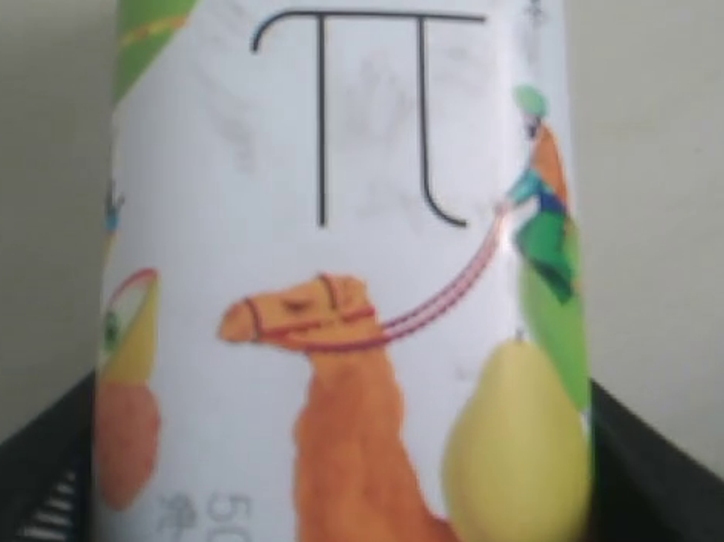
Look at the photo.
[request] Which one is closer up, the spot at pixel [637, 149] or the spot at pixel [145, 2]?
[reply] the spot at pixel [145, 2]
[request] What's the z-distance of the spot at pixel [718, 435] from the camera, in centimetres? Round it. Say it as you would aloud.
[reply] fifteen centimetres
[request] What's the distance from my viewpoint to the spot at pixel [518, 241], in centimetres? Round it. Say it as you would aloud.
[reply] eight centimetres
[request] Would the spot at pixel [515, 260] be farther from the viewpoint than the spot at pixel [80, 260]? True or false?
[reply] false
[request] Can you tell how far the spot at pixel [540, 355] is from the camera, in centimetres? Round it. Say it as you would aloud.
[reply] eight centimetres
